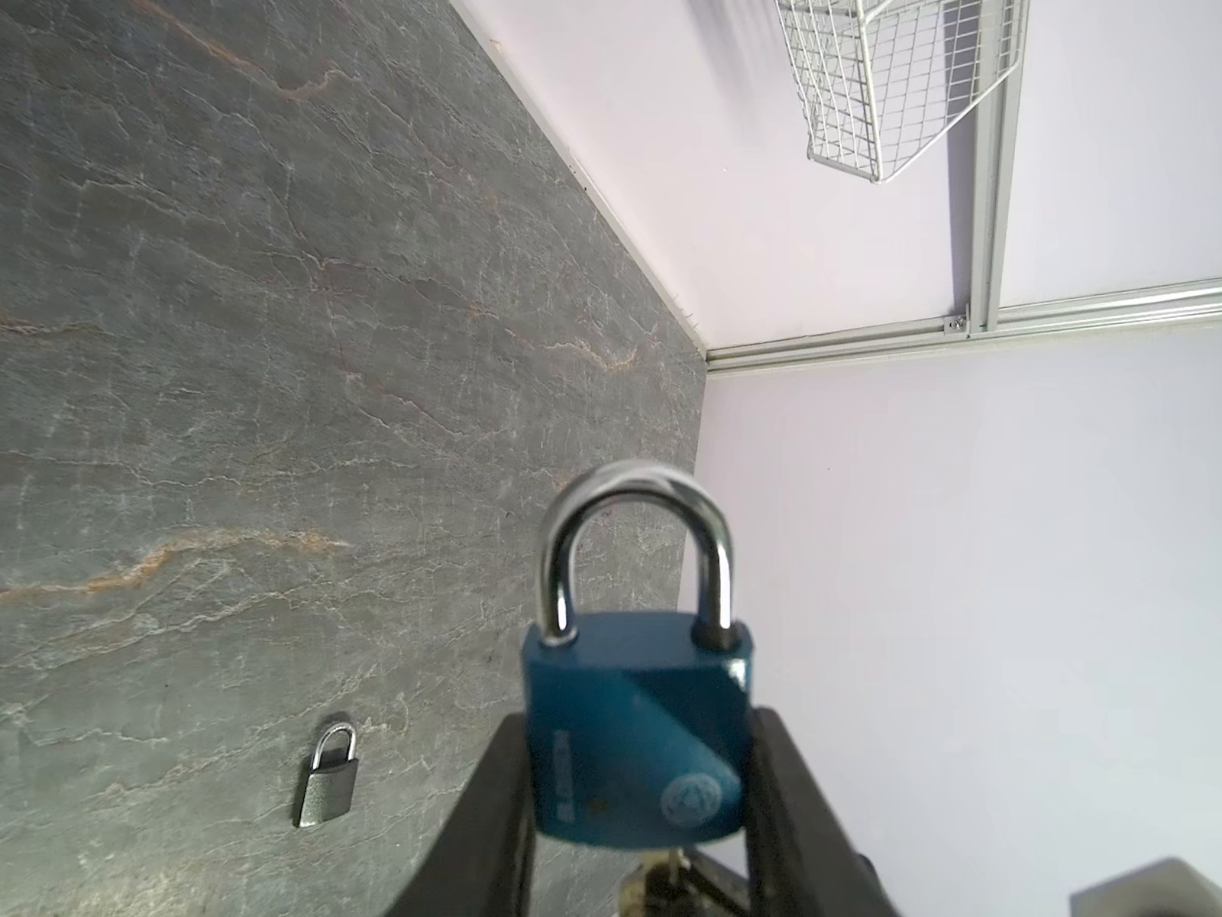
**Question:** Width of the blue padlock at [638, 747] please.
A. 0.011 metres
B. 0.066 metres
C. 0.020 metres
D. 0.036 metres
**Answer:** D. 0.036 metres

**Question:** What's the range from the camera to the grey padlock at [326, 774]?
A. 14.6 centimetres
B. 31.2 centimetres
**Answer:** B. 31.2 centimetres

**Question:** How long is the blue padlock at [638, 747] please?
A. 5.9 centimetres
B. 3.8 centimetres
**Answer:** A. 5.9 centimetres

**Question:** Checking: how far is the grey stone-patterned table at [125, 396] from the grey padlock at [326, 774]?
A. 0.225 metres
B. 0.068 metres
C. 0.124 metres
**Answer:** A. 0.225 metres

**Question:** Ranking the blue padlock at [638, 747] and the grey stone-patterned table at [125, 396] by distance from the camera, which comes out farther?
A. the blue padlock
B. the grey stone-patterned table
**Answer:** B. the grey stone-patterned table

